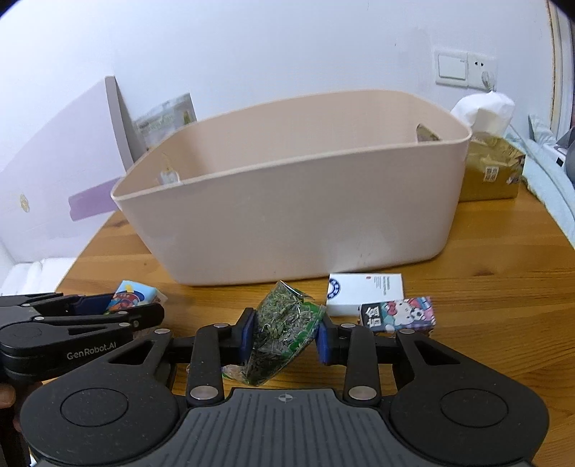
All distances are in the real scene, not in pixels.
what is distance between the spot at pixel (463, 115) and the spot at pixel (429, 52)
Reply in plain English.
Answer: Around 33.6 cm.
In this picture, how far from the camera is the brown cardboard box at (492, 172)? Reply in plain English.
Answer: Its depth is about 22.5 cm.
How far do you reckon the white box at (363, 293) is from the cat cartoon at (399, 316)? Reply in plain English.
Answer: It's about 3.6 cm.
